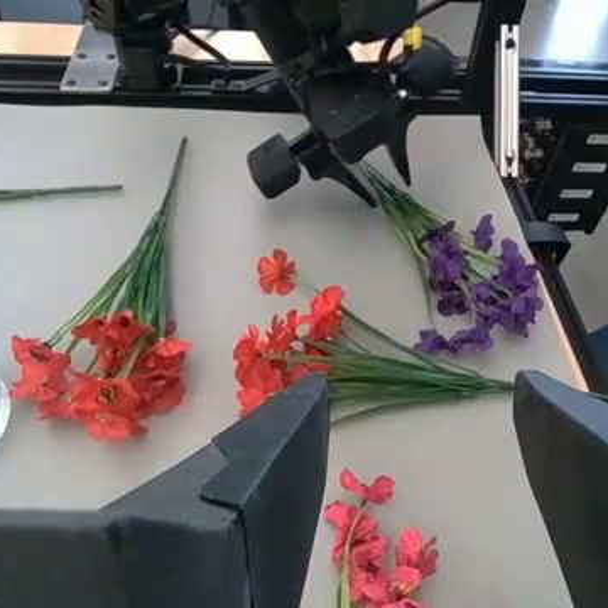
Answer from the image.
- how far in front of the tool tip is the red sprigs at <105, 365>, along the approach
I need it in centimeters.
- 21.8 cm in the pointing direction.
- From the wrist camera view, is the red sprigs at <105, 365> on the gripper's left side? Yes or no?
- yes
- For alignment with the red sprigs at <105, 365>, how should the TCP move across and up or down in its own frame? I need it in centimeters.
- Move the gripper 18.2 cm left and 9.7 cm down.
